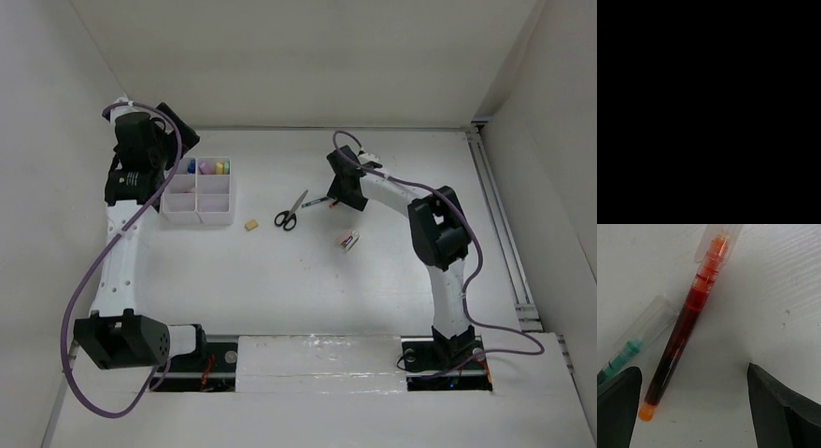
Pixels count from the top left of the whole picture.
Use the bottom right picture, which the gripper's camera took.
What is the distance that the fingertips are from the orange-red pen at pixel (688, 317)? Tell me briefly. 30 mm in a straight line.
Please estimate how far the green pen at pixel (630, 352) lies ahead of the gripper tips along its pointing axis. Tell me briefly. 13 mm forward.
So if I just push forward from here, do I pass within 20 mm of the green pen at pixel (630, 352)? Answer yes or no. No.
